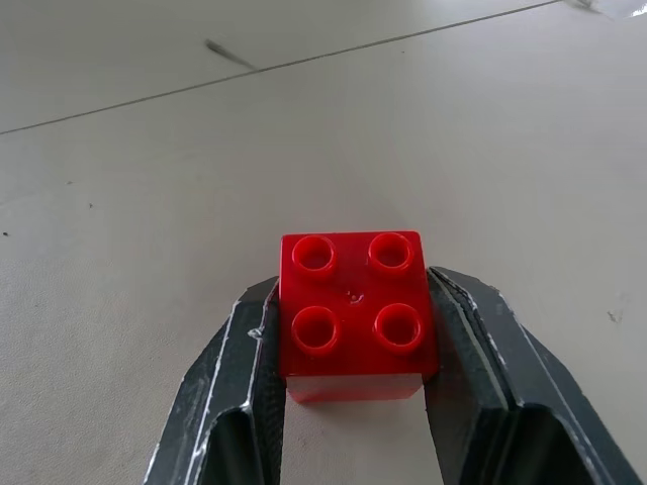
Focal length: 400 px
What distance separates the surface at <103, 286> from the surface at <398, 47>?
162 millimeters
closest to cam between the red cube at <354, 309> and the surface at <174, 359>?
the red cube at <354, 309>
Length of the straight line joining the surface at <599, 302> and the red cube at <354, 309>?
89 millimeters
How far is the surface at <175, 99> beyond the surface at <261, 313> as seen from the camera?
86 millimeters
If you stretched a string from the surface at <261, 313> straight to the surface at <175, 99>, how long would it be?
122 millimeters
